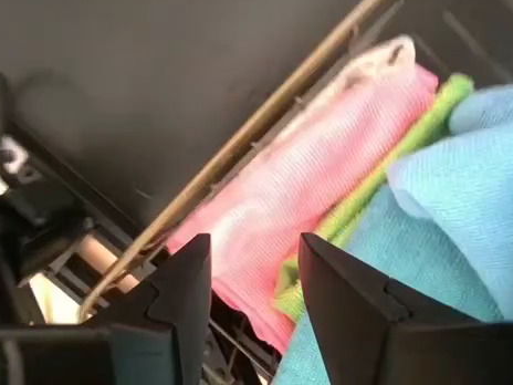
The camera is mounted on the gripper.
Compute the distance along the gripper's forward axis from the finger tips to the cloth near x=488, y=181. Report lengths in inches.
About 1.4 in.

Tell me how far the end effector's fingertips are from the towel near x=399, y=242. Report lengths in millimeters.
About 101 mm.

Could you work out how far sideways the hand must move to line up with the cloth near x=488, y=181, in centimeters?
Right: 9.3 cm.

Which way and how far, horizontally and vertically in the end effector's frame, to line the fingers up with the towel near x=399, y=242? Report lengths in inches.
Right: 3.0 in and down: 1.2 in.

